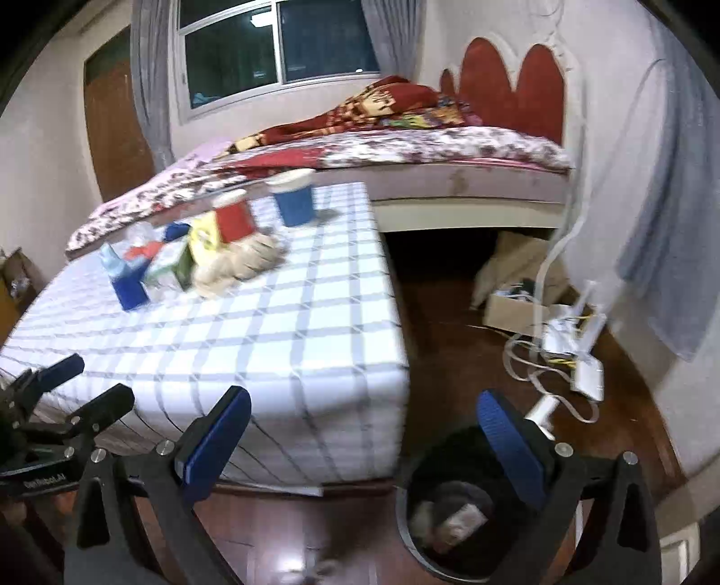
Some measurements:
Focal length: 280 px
1. Find a small carton and give the pixel.
(x=464, y=520)
2. I wonder if the spot at (x=334, y=425) is further away from the camera than the spot at (x=493, y=429). Yes or no?
Yes.
3. Point to a cardboard box.
(x=513, y=313)
4. How far away from the viewer does the spot at (x=579, y=330) sit (mm)? No need to be exact. Leave out the unit.
682
5. 760 mm: is the bed near (x=405, y=153) farther than that from the camera? Yes or no?
No.
